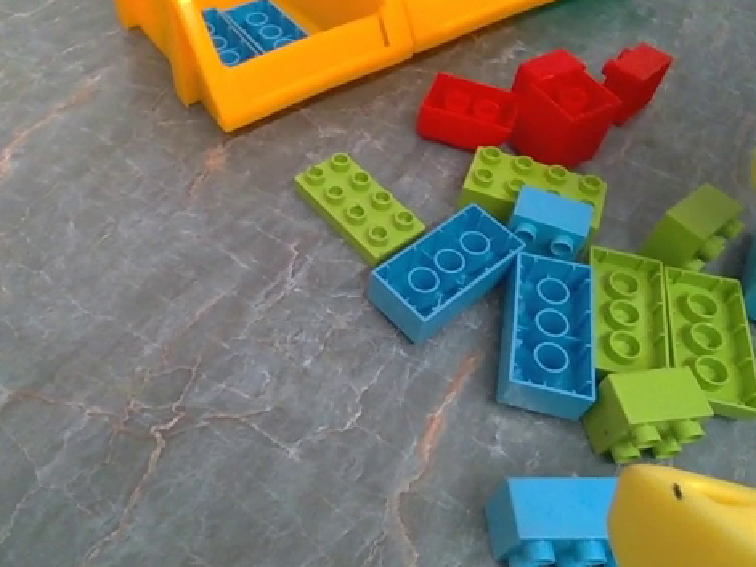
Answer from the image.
Q1. Spin the picture half a turn in its own plane. Which side of the blue lego at <544, 522> is the lime green lego at <366, 214> on then, left or right? Answer in JSON.
A1. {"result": "right"}

Q2. If the arm carries something sideways from the blue brick at <427, 283> to the blue lego at <544, 522>, which direction does it move across the picture, right or left? Answer in JSON.
A2. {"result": "right"}

Q3. If the photo is revealed on screen with an upward wipe, which of the blue lego at <544, 522> or the lime green lego at <366, 214> shows up first? Answer in JSON.
A3. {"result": "the blue lego"}

Q4. If objects were handed over in order from the top of the image to the bottom, which of the blue lego at <544, 522> or the blue brick at <427, 283> would be handed over last? Answer in JSON.
A4. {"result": "the blue lego"}

